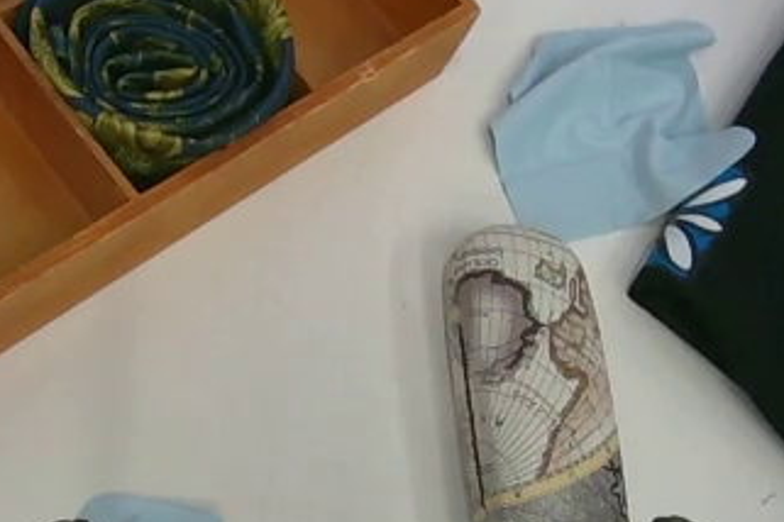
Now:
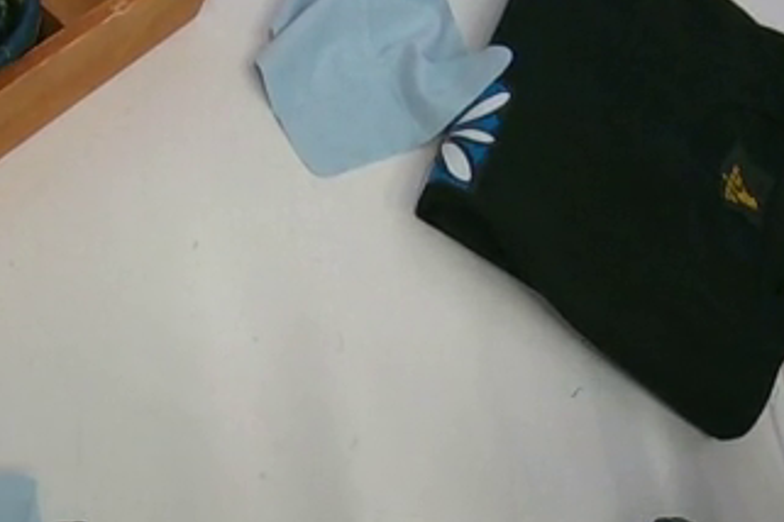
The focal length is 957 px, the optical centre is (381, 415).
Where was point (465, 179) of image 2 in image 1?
[684, 267]
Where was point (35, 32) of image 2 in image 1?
[284, 97]
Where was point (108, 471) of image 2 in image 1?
[290, 518]
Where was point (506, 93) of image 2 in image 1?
[743, 180]
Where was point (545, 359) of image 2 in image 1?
[740, 460]
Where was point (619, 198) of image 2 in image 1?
out of view
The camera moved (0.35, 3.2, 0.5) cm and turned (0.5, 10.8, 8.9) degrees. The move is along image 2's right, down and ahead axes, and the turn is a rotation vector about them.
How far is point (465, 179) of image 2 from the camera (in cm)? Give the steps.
Same point in image 1: (684, 267)
Lens distortion: small
With the camera's turn undone = (684, 267) rotated by (-0.5, -10.8, -8.9) degrees = (471, 251)
Parallax in y = 251 - 179 = 72 px
Pixels from centre = 251 - 415 = -164 px
Depth = (focal length × move down - pixels from centre × move ahead) / parallax = (957 × 3.2 - (-164) × 0.5) / 72 = (3062.4 - (-82)) / 72 = 3144.4 / 72 = 43.7 cm
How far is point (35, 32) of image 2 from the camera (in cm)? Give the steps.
Same point in image 1: (284, 97)
Lens distortion: small
With the camera's turn undone = (284, 97) rotated by (-0.5, -10.8, -8.9) degrees = (47, 127)
Parallax in y = 127 - 32 = 95 px
Pixels from centre = 127 - 415 = -288 px
Depth = (focal length × move down - pixels from centre × move ahead) / parallax = (957 × 3.2 - (-288) × 0.5) / 95 = (3062.4 - (-144)) / 95 = 3206.4 / 95 = 33.8 cm
